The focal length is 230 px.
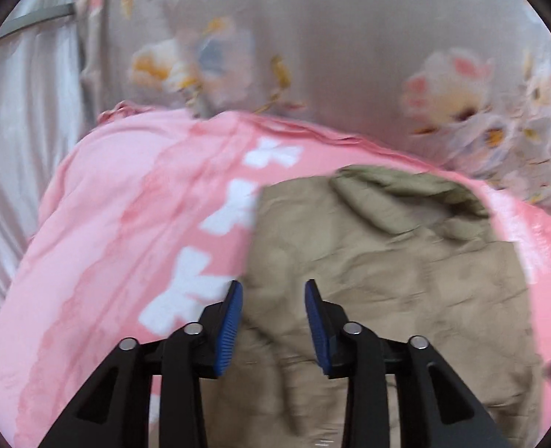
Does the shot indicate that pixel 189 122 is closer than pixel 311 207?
No

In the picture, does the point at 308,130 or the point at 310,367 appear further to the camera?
the point at 308,130

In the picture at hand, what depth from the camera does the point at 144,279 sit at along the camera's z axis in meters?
0.245

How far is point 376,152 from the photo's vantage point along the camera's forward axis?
41.8 cm

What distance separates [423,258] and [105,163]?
1.679 feet

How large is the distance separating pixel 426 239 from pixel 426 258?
37mm

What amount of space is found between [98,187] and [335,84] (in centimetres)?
43.5

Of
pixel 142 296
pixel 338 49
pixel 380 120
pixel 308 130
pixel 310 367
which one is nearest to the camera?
pixel 310 367

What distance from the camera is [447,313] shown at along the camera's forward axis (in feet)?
0.613

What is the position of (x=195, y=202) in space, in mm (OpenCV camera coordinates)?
(-123, -33, 332)

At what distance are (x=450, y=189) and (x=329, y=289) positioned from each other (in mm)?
237

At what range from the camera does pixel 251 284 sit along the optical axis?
8.33 inches

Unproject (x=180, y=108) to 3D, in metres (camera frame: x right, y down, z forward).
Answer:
(-0.209, -0.256, 0.423)

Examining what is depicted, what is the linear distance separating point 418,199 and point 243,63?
37.8 centimetres

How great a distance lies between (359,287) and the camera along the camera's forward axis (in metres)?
0.221

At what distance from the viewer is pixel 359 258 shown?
0.247m

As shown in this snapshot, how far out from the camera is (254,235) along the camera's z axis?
24.2cm

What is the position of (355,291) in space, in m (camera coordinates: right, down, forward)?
(0.083, 0.069, 0.217)

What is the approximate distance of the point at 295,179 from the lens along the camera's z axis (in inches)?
13.45

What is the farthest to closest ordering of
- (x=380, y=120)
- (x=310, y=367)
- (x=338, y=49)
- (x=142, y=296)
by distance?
1. (x=380, y=120)
2. (x=338, y=49)
3. (x=142, y=296)
4. (x=310, y=367)

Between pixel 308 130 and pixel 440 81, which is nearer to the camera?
pixel 440 81

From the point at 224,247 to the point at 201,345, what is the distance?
0.725 feet

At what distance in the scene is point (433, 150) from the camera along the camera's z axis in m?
0.371
